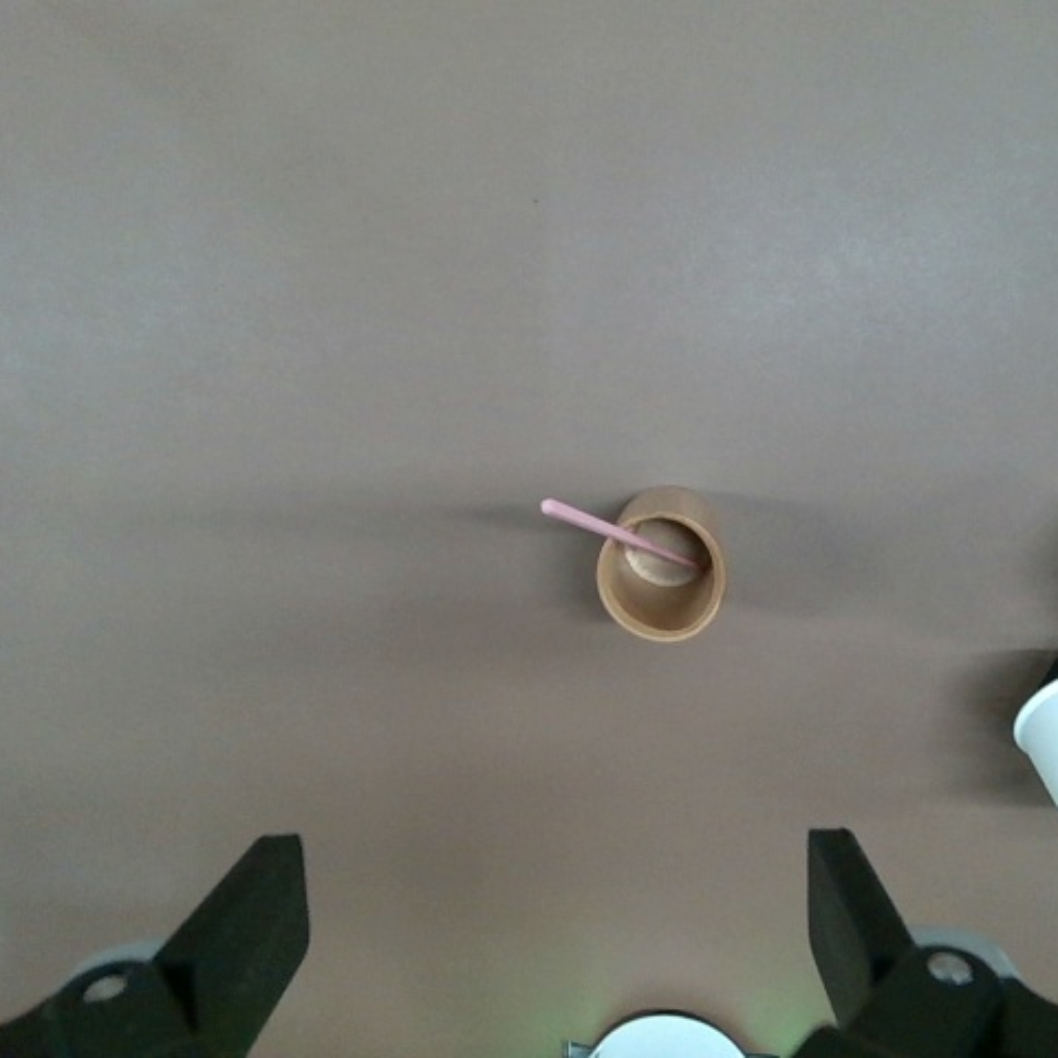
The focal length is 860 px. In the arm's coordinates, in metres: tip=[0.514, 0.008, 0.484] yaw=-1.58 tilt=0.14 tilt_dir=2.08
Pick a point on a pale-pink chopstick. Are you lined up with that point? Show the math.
Pale-pink chopstick: pixel (620, 534)
Going straight down, the gripper lands at: (668, 512)
Gap right in the picture ≈ -0.027 m
Gap up in the picture ≈ -0.007 m
Picture right, in the arm's axes = (cos(yaw), sin(yaw)) = (cos(-1.58), sin(-1.58)) = (-0.009, -1.000)
Picture up, in the arm's axes = (-sin(yaw), cos(yaw)) = (1.000, -0.009)
Move = gap right × picture right + gap up × picture up = -0.027 × (-0.009, -1.000) + (-0.007) × (1.000, -0.009) = (-0.007, 0.027) m
Target = tip + move = (0.514, 0.008) + (-0.007, 0.027) = (0.507, 0.035) m
Length of the move = √((-0.007)² + 0.027²) = 0.028 m
Lined up (within 0.02 m)? 0.028 ≥ 0.02, so no
